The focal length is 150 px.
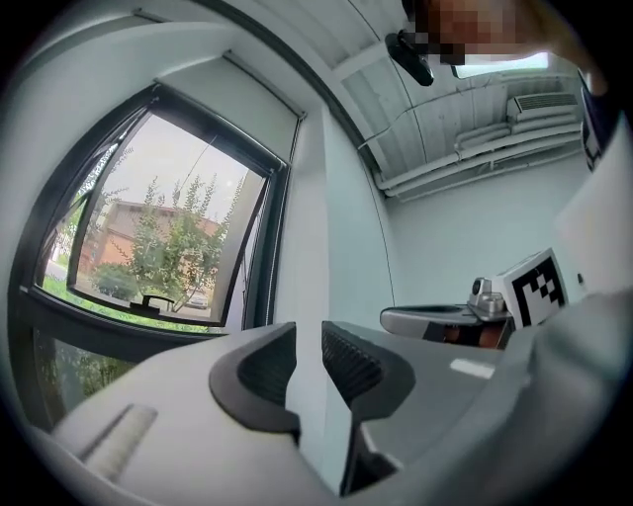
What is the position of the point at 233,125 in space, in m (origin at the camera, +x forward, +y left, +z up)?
(0.469, 0.323, 0.522)

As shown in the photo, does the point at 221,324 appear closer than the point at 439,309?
No

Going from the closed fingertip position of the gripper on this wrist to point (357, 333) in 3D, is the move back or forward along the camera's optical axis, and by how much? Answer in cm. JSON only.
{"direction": "back", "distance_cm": 2.9}

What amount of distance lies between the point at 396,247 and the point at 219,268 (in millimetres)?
1798

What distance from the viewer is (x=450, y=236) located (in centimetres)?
130.3

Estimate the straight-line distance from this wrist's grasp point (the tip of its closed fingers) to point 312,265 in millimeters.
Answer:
315

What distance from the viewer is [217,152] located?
0.551 meters

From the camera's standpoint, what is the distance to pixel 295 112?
0.868 m

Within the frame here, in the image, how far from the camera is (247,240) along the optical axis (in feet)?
2.087

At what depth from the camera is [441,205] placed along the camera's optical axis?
4.704 ft

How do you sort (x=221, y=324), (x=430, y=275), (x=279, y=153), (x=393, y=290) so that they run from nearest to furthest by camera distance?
(x=221, y=324) < (x=279, y=153) < (x=393, y=290) < (x=430, y=275)

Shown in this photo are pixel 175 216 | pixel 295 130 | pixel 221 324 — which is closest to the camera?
pixel 175 216

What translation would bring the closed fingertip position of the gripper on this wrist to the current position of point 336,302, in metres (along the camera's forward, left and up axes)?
(0.260, -0.056, -0.082)

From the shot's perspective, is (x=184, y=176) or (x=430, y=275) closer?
(x=184, y=176)

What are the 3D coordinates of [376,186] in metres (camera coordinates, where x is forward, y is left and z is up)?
(1.617, -0.765, 0.766)

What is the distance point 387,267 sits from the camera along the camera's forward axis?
970mm

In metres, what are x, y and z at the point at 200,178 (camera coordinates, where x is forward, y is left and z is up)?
(0.508, 0.470, 0.305)

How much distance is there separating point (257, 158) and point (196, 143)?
291mm

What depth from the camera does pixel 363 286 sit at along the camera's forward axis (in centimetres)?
54.1

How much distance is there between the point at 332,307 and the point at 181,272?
56.1 cm

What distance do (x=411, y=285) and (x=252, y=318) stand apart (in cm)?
163.7

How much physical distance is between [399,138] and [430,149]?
0.466 metres

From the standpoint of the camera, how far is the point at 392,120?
1110mm

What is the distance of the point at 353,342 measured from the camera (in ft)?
0.243

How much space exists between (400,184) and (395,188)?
76mm

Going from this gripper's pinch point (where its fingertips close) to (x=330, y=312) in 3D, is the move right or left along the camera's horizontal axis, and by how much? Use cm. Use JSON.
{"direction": "right", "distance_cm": 3.7}

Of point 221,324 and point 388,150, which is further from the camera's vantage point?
point 388,150
